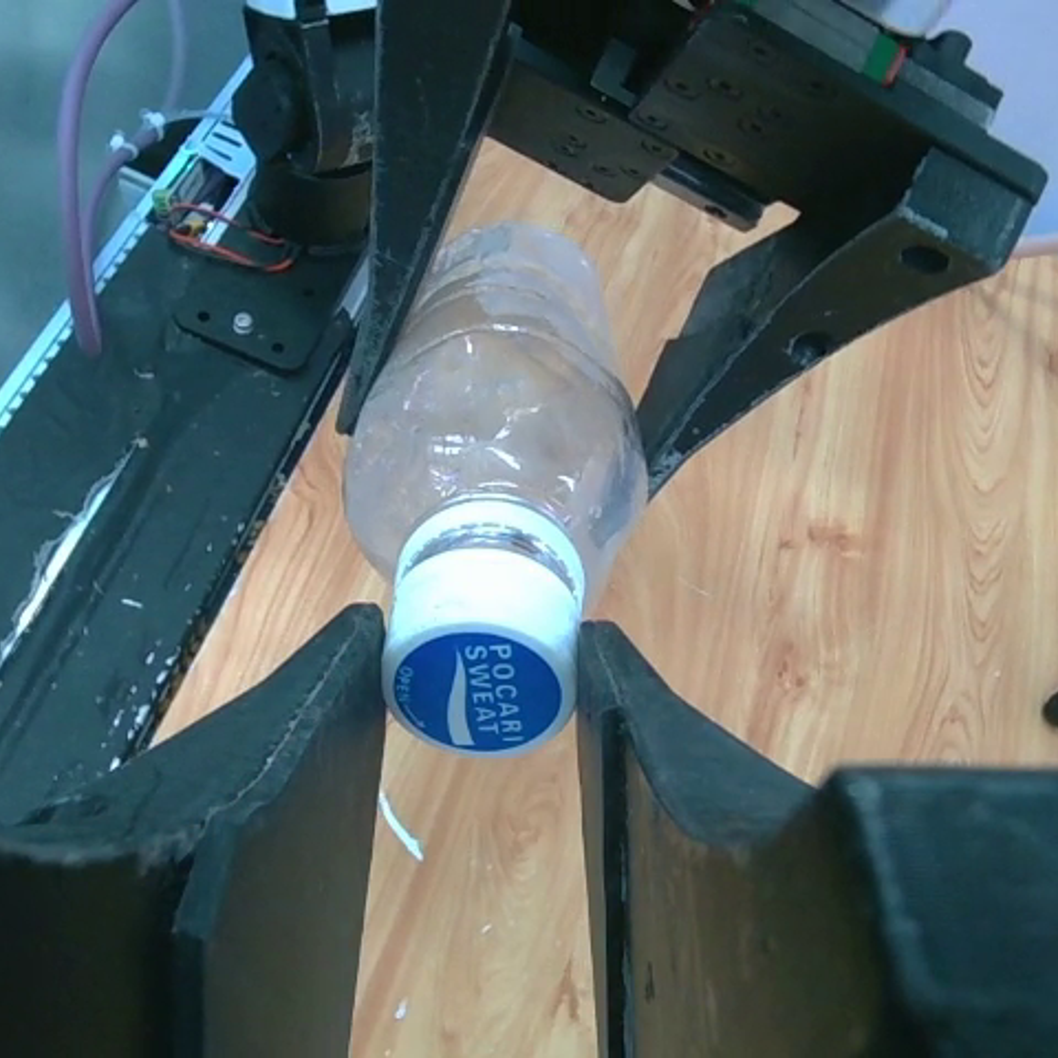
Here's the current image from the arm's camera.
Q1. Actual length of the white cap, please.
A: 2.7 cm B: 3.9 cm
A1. B

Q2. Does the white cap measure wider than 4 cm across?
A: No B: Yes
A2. A

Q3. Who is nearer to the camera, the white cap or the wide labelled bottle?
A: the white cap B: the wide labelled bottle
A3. A

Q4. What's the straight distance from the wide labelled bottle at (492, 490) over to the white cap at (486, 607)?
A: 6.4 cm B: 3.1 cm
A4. B

